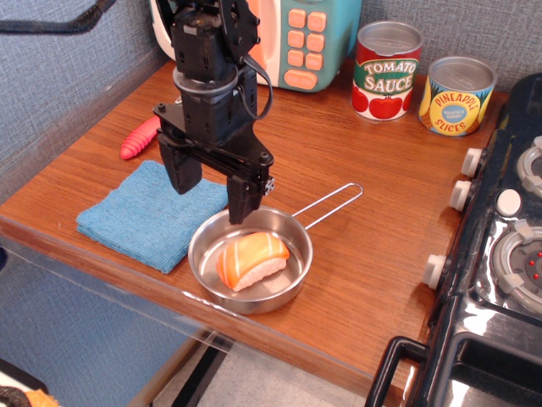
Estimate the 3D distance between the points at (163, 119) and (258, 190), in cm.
9.0
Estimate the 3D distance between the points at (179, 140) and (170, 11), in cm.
9.8
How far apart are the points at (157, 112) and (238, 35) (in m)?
0.098
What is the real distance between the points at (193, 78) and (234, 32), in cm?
3.9
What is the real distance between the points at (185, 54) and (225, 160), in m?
0.080
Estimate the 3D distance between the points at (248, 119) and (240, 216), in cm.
6.8
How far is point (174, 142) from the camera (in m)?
0.367
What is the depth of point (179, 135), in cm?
37.2
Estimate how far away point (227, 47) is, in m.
0.300
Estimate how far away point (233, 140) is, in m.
0.340
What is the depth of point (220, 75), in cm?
30.6
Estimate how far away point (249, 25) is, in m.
0.304
